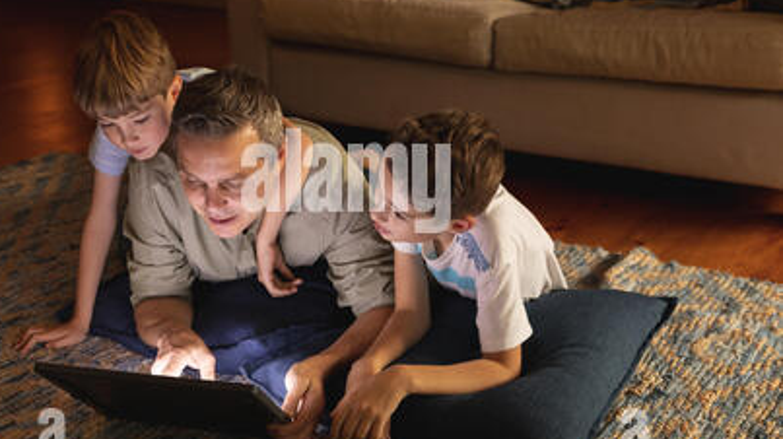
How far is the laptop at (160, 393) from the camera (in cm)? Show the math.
Edge pixels: (50, 382), (281, 408)
Actual span ≈ 28.3 cm
Span in pixels = √((281 - 50)² + (408 - 382)²) = 232 px
Focal length ≈ 970 px
Depth = focal length · actual span / span in pixels = 970 · 28.3 / 232 = 118.3 cm
